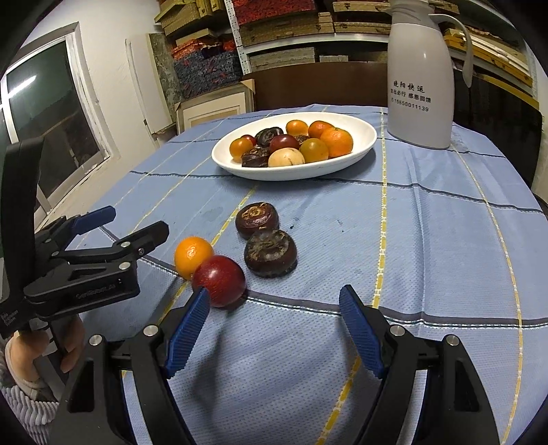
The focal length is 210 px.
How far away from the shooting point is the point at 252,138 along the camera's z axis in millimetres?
307

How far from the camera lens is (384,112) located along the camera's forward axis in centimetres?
42.4

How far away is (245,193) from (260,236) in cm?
10.6

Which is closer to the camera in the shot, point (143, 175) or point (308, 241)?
point (308, 241)

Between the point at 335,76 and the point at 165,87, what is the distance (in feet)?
3.894

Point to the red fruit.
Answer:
(219, 281)

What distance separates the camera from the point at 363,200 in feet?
0.690

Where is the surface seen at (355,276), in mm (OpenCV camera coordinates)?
(61, 32, 151)

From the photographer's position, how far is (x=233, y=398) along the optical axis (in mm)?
100

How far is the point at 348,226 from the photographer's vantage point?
0.188 metres

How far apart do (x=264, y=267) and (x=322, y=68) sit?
3.737ft

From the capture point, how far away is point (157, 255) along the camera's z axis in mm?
209

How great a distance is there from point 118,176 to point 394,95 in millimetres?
1466

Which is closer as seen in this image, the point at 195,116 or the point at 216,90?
the point at 216,90

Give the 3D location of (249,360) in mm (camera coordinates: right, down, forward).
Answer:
(-17, 83, 119)

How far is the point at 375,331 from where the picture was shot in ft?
0.228

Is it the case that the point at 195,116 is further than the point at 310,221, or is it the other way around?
the point at 195,116

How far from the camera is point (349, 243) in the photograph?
17.4 centimetres
